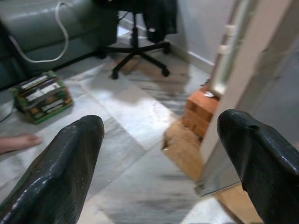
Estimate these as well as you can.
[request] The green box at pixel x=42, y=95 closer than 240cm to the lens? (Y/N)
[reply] Y
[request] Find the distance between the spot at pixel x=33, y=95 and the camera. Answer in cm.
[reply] 95.5cm
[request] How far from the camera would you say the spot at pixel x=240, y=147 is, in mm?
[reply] 81mm
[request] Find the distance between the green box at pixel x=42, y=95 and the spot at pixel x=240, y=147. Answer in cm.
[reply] 106.0cm
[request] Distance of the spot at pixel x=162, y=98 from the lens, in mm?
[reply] 1180mm
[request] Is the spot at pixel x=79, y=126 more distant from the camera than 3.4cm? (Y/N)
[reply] Y
